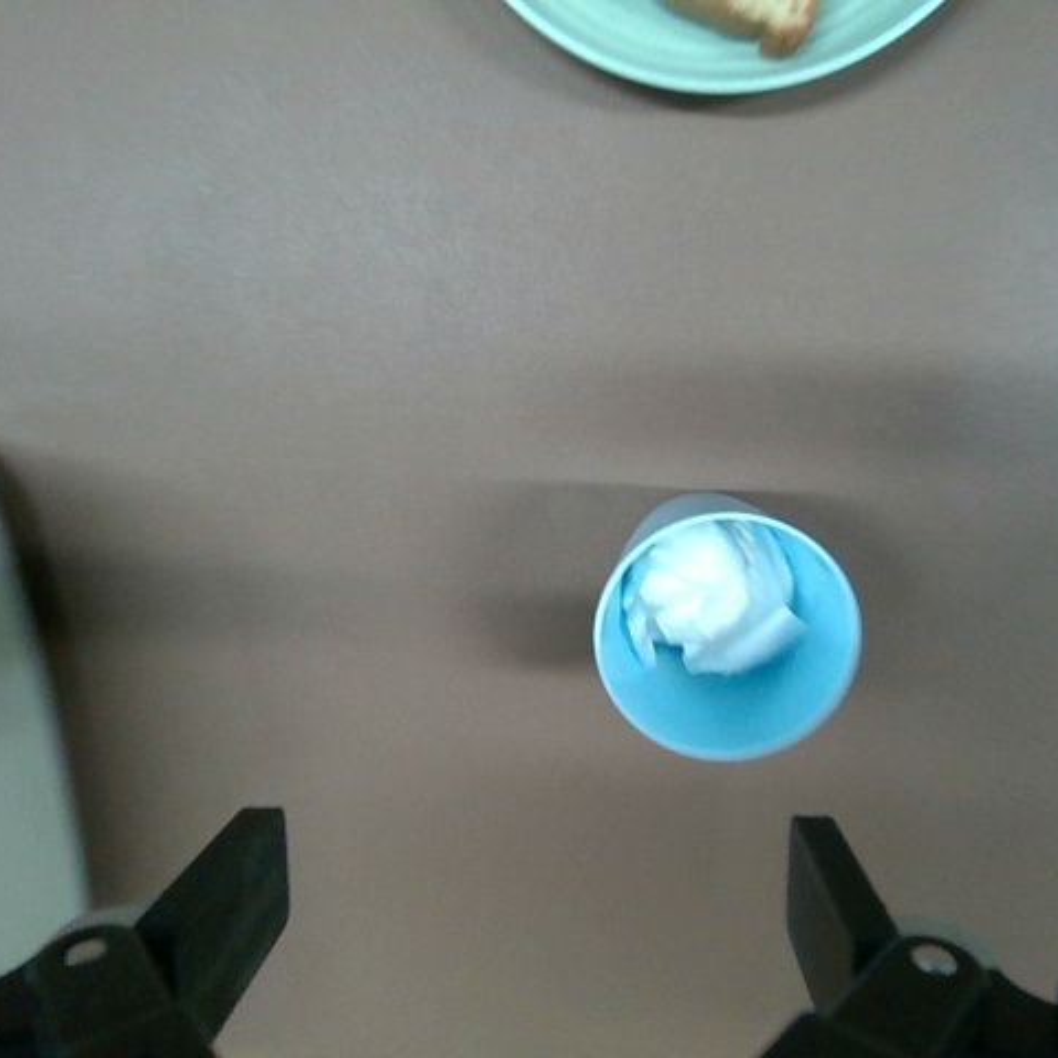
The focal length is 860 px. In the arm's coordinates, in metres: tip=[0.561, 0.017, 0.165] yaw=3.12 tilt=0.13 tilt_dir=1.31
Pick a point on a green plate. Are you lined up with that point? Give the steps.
Green plate: at (642, 42)
Going straight down, the gripper lands at: (580, 603)
Gap right in the image ≈ 0.025 m
Gap up in the image ≈ 0.194 m
Image right, in the arm's axes = (cos(yaw), sin(yaw)) = (cos(3.12), sin(3.12)) = (-1.000, 0.022)
Image up, in the arm's axes = (-sin(yaw), cos(yaw)) = (-0.022, -1.000)
Move = gap right × image right + gap up × image up = 0.025 × (-1.000, 0.022) + 0.194 × (-0.022, -1.000) = (-0.029, -0.193) m
Goal = tip + move = (0.561, 0.017) + (-0.029, -0.193) = (0.532, -0.176) m
Distance to move = √((-0.029)² + (-0.193)²) = 0.195 m
Lined up (within 0.02 m)? 0.195 ≥ 0.02, so no
